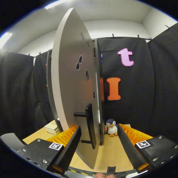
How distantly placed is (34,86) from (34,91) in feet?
0.286

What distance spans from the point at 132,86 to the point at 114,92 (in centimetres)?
23.2

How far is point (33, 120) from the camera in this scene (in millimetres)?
980

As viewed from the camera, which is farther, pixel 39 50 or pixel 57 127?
pixel 39 50

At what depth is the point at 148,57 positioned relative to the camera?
2.470 ft

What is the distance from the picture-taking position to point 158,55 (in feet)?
2.119

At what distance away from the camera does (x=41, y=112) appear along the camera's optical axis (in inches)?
44.81

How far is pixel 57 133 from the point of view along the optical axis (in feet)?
2.264

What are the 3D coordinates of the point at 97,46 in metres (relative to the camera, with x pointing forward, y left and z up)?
(0.424, -0.044, 0.298)

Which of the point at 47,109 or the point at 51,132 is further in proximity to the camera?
the point at 47,109

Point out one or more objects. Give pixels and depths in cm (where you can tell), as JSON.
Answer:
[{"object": "shoe cabinet door", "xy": [69, 82]}, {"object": "penguin", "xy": [111, 127], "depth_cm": 65.9}, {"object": "counter", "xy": [111, 153]}]

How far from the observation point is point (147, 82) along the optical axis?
79.2 centimetres

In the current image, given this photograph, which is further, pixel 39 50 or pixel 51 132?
pixel 39 50

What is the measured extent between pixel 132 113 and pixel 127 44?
1.034 metres

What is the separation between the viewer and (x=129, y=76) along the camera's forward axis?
85.7 centimetres

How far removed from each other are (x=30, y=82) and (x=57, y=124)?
40.16 inches

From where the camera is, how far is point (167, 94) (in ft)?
1.993

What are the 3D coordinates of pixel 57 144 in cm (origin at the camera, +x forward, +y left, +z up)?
(7.0, 4.2, -7.6)
